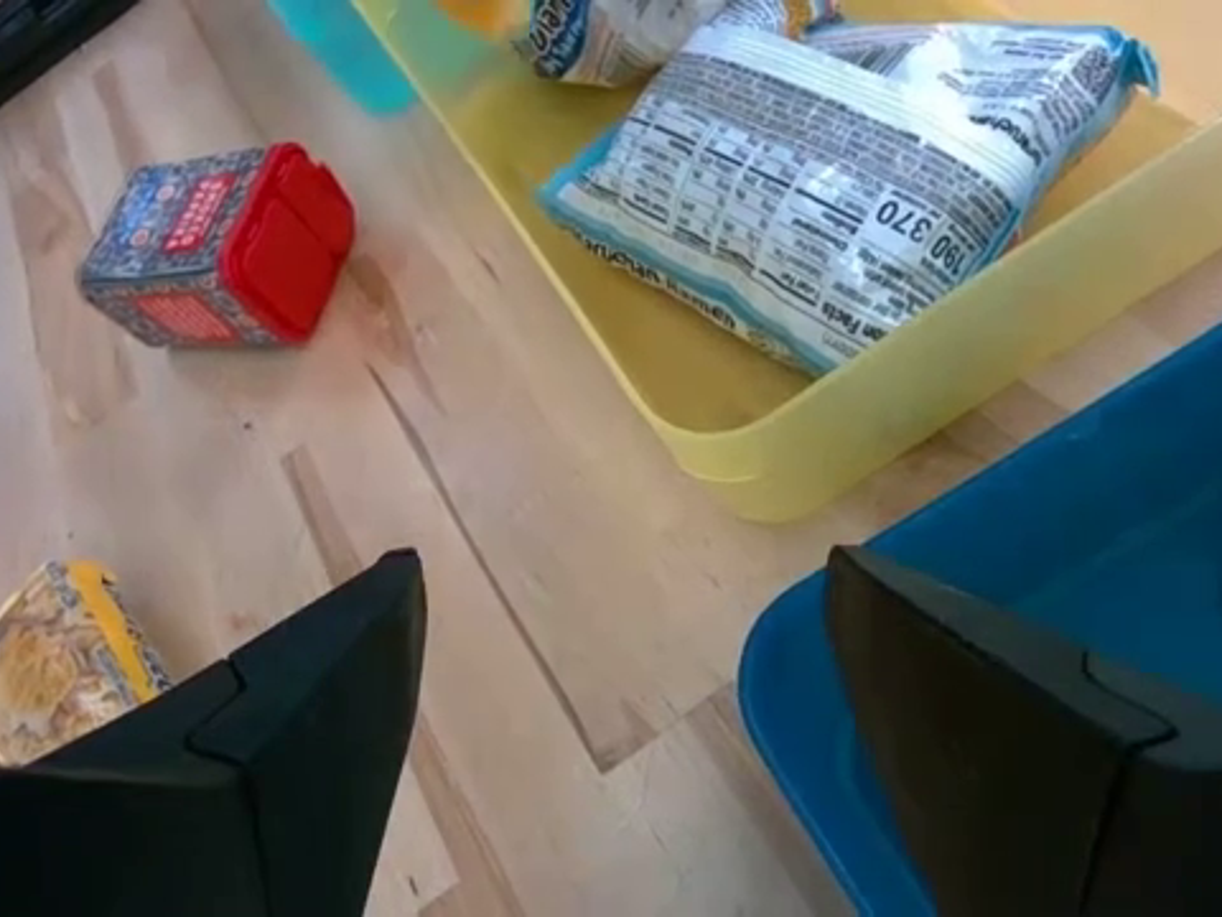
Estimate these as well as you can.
Hmm, which would you say is smaller in real life, the red cap at (x=283, y=253) or the small red spice box at (x=210, y=268)? the red cap
which way would the blue tray at (x=1106, y=533) have to go, left or right, to be in the middle of the frame horizontally? left
Which is it in the photo: is the small red spice box at (x=210, y=268) to the left or to the right of the yellow tray at (x=777, y=434)? left
which way does the blue tray at (x=1106, y=533) need to move to get to the red cap at (x=283, y=253)? left or right? left
In the photo, compared with the blue tray at (x=1106, y=533), is the red cap at (x=283, y=253) down or up? up
If the robot picked up the blue tray at (x=1106, y=533) and set it down at the red cap at (x=283, y=253), would the object move farther from the camera or closer to the camera? farther
Relative to the blue tray at (x=1106, y=533), is the small red spice box at (x=210, y=268) up or down in the image? up
